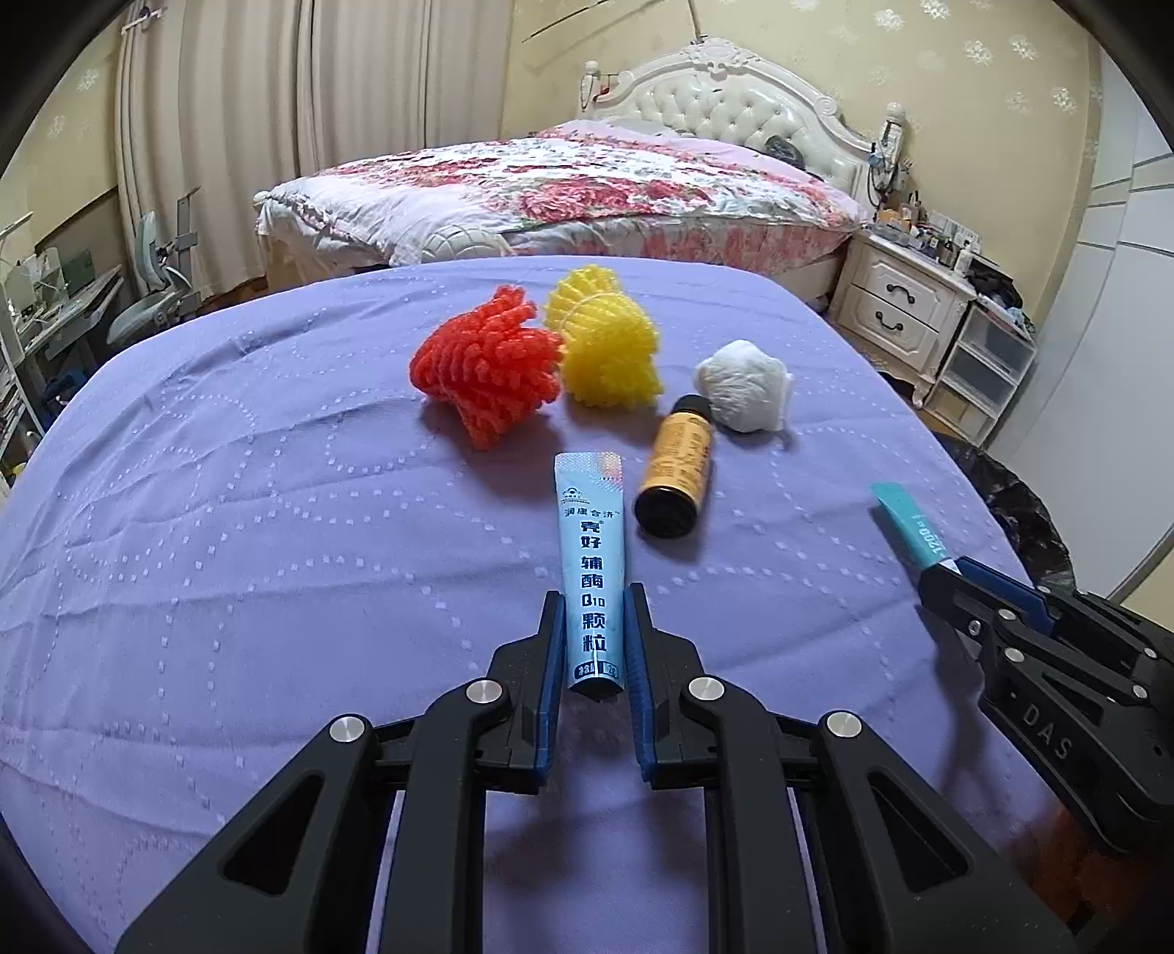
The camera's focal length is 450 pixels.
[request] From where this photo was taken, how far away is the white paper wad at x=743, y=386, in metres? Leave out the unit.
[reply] 0.195
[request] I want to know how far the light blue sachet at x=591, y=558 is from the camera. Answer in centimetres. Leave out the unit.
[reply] 12.6
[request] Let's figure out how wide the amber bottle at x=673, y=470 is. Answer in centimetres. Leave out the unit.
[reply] 2.4
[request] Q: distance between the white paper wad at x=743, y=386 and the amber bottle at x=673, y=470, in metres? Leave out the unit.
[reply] 0.070
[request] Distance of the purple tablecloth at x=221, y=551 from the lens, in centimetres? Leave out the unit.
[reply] 13.8
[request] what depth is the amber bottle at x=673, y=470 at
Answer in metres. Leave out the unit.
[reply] 0.156
